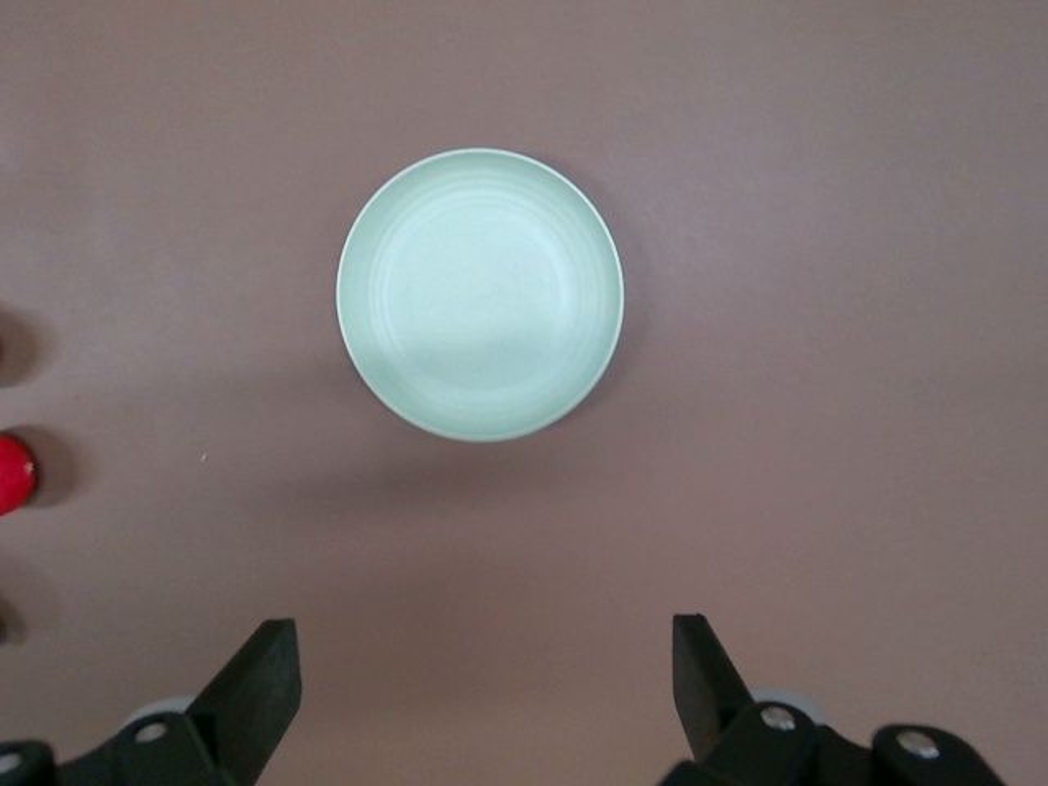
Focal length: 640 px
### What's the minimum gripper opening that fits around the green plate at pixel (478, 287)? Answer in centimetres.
It measures about 22.7cm.

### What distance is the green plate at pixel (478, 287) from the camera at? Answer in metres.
Its depth is about 0.516m.

